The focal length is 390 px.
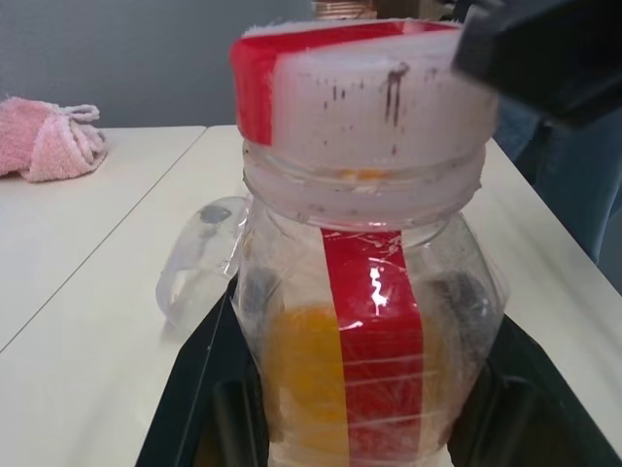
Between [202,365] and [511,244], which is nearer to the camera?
[202,365]

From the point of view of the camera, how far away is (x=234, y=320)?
69mm

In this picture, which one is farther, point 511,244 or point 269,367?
point 511,244

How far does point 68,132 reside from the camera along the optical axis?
428 millimetres

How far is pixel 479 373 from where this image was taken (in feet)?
0.20

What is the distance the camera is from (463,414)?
0.213ft

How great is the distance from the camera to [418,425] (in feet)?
0.20

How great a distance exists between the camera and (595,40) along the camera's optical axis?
2.49 inches

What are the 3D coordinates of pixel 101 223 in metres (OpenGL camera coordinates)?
(-0.199, 0.012, -0.360)

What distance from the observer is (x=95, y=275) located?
29.4cm

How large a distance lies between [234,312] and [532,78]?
0.07m

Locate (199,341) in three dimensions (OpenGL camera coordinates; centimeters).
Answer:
(-1.9, -1.8, -6.5)

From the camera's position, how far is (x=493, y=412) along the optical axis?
2.37 inches

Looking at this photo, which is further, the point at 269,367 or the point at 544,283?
the point at 544,283

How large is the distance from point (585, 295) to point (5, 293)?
1.348ft

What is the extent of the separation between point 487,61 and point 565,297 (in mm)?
246

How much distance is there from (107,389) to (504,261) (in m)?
0.28
